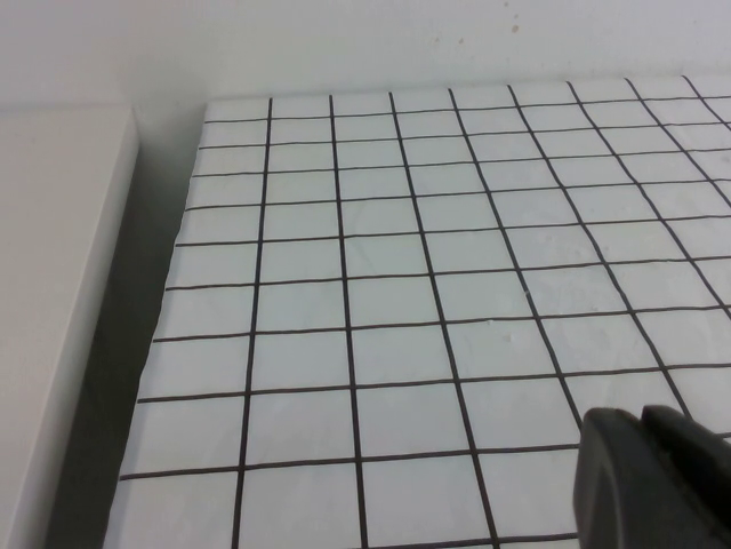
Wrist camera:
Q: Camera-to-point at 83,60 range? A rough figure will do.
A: approx. 0.57 m
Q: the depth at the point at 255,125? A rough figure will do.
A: approx. 0.57 m
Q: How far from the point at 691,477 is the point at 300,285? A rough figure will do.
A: approx. 0.32 m
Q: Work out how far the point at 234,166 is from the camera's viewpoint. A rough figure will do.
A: approx. 0.51 m
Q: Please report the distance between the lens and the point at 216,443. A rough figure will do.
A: approx. 0.32 m
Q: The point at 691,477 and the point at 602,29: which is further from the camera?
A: the point at 602,29
